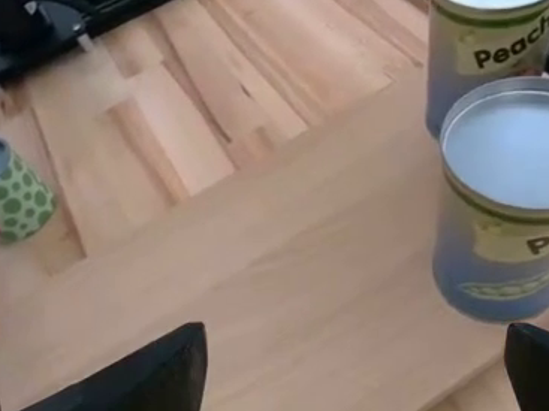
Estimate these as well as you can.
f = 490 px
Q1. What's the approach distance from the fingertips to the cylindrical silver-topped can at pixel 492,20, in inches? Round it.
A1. 6 in.

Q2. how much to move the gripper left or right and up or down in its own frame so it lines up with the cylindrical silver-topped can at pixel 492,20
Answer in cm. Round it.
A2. Right by 7 cm / up by 8 cm.

